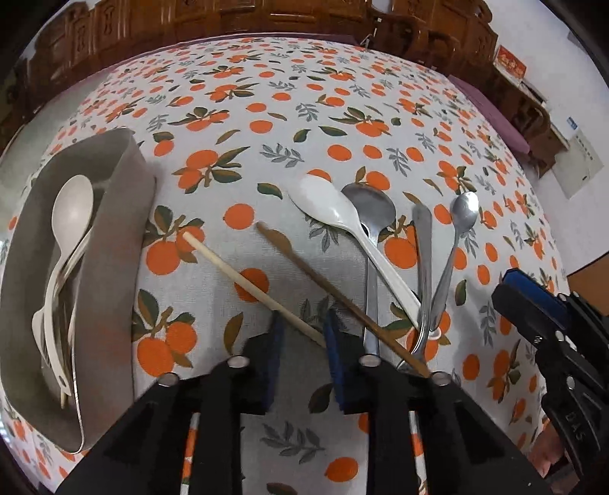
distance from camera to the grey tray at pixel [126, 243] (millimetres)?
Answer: 116
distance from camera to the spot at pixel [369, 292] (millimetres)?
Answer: 145
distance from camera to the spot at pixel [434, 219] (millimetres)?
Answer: 177
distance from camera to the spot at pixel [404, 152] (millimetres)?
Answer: 207
